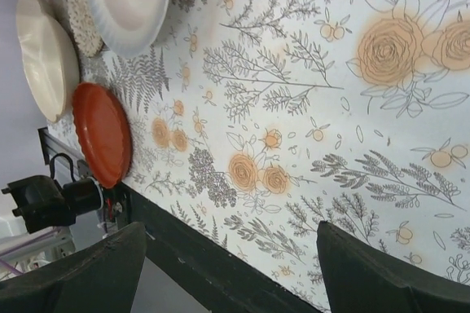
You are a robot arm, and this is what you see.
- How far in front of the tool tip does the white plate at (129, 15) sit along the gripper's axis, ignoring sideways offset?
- Approximately 30.3 centimetres.
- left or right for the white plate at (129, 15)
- Easy: left.
